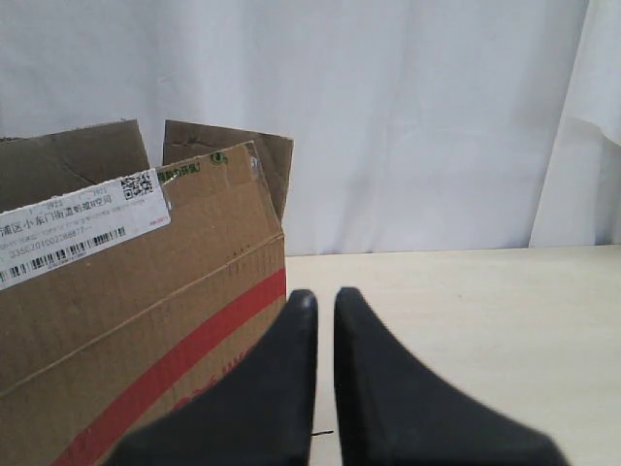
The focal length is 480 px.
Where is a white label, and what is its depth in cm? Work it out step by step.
Pixel: (78, 227)
Endpoints: (64, 194), (87, 255)
Size in the image = √((87 - 64)² + (255 - 194)²) = 65 px
Real size ≈ 3.0 cm
Distance = focal length · real size / size in the image = 480 · 3.0 / 65 = 22.2 cm
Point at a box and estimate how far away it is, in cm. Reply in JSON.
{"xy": [147, 320], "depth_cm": 25.1}
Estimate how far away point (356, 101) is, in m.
0.63
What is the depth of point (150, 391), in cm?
26.3
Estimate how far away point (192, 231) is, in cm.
27.5
